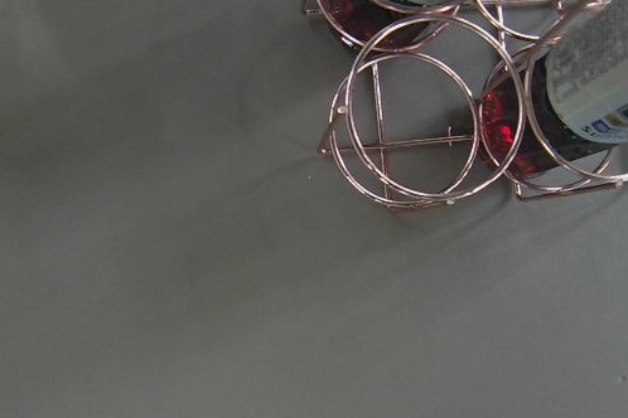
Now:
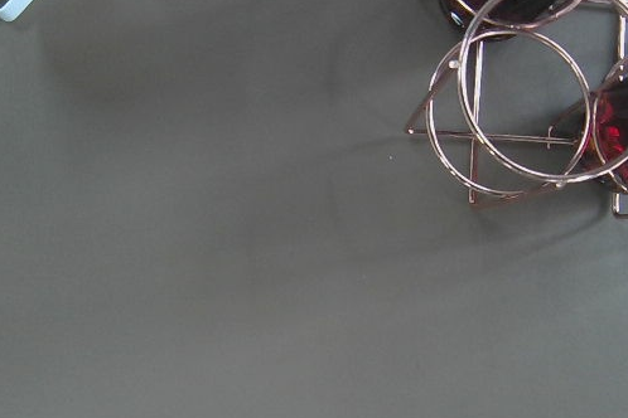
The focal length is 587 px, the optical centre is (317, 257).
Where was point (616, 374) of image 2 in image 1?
[538, 338]
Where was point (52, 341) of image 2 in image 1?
[22, 400]
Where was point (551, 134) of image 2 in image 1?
[451, 133]
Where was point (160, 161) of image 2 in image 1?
[94, 215]
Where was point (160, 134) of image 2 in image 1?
[90, 189]
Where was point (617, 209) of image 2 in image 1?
[519, 193]
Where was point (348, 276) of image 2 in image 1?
[288, 292]
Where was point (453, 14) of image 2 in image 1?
[343, 39]
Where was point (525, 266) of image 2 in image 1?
[445, 256]
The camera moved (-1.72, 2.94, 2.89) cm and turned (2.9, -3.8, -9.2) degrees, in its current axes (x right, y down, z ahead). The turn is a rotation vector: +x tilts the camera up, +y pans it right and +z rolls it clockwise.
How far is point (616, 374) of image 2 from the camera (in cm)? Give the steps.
In image 1: (538, 338)
Lens distortion: small
With the camera's turn undone = (538, 338) rotated by (-2.9, 3.8, 9.2) degrees = (567, 410)
Parallax in x = 567 - 616 = -49 px
Pixels from centre = 567 - 317 = 250 px
Depth = (focal length · move right - pixels from centre · move ahead) / parallax = (587 · (-1.72) - 250 · 2.89) / (-49) = (-1009.64 - 722.5) / (-49) = -1732.14 / (-49) = 35.3 cm
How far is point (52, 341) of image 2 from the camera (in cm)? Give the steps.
In image 1: (22, 400)
Lens distortion: small
With the camera's turn undone = (22, 400) rotated by (-2.9, 3.8, 9.2) degrees = (45, 381)
Parallax in y = 381 - 341 = 40 px
Pixels from centre = 381 - 257 = 124 px
Depth = (focal length · move down - pixels from centre · move ahead) / parallax = (587 · 2.94 - 124 · 2.89) / 40 = (1725.78 - 358.36) / 40 = 1367.42 / 40 = 34.2 cm
